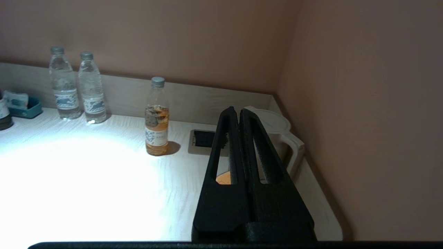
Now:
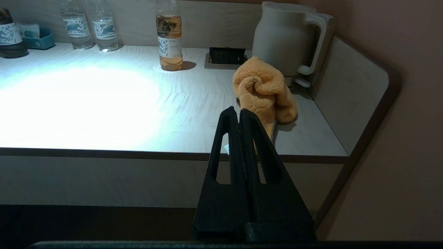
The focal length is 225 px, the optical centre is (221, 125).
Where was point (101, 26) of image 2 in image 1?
[91, 103]
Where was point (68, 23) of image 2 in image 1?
[58, 98]
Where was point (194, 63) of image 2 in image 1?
[179, 145]
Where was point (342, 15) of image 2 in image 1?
[312, 138]
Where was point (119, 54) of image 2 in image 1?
[106, 127]
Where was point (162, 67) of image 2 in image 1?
[148, 152]
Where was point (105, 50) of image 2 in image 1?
[92, 122]
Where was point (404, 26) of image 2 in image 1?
[356, 187]
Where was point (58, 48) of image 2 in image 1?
[45, 117]
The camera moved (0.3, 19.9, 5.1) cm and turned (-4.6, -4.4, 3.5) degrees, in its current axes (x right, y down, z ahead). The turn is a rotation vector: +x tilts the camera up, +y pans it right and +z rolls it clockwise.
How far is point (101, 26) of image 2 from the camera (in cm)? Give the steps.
Same point in image 1: (91, 103)
Lens distortion: small
Corrected for the turn = (91, 103) rotated by (4.6, 4.4, -3.5) degrees = (110, 93)
Parallax in y = 93 - 26 = 67 px
Pixels from centre = 93 - 125 = -32 px
Depth = (focal length × move down - pixels from centre × move ahead) / parallax = (225 × 19.9 - (-32) × 5.1) / 67 = (4477.5 - (-163.2)) / 67 = 4640.7 / 67 = 69.3 cm
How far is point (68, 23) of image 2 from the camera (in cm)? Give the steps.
Same point in image 1: (58, 98)
Lens distortion: small
Corrected for the turn = (58, 98) rotated by (4.6, 4.4, -3.5) degrees = (80, 90)
Parallax in y = 90 - 23 = 67 px
Pixels from centre = 90 - 125 = -35 px
Depth = (focal length × move down - pixels from centre × move ahead) / parallax = (225 × 19.9 - (-35) × 5.1) / 67 = (4477.5 - (-178.5)) / 67 = 4656 / 67 = 69.5 cm
